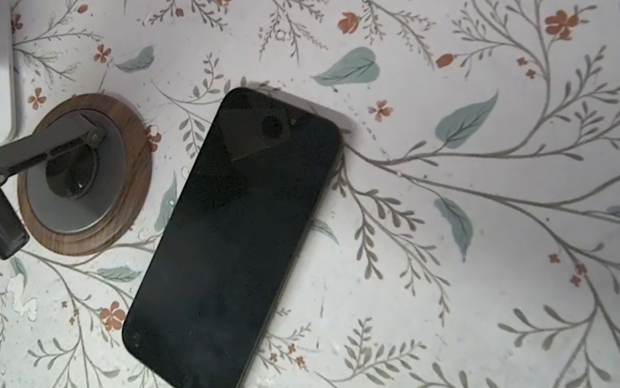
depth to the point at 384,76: 10 inches
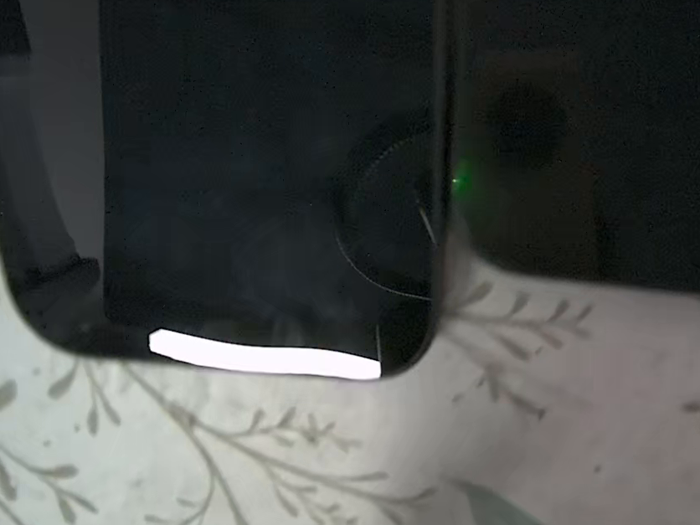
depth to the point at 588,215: 3 inches
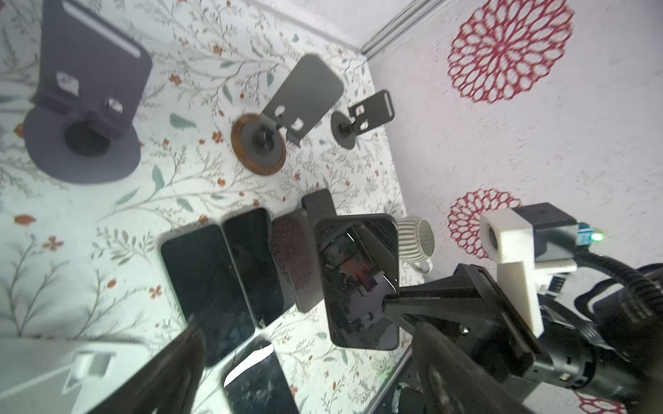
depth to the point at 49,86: 7 inches
